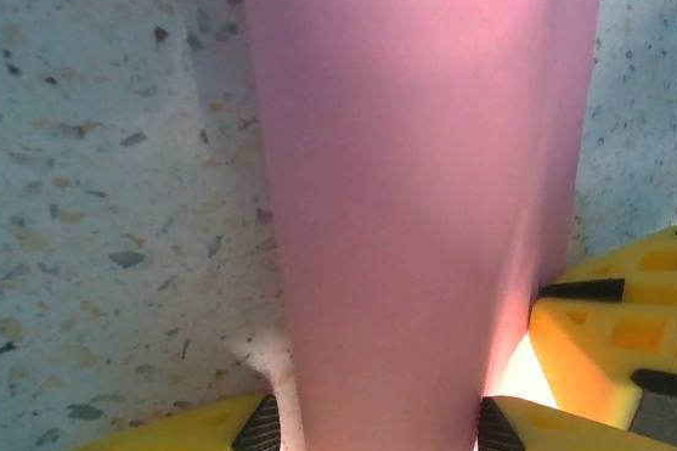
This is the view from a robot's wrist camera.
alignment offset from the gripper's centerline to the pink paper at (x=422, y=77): right by 0.6 centimeters, up by 6.3 centimeters
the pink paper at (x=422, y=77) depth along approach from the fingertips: 0.5 centimeters
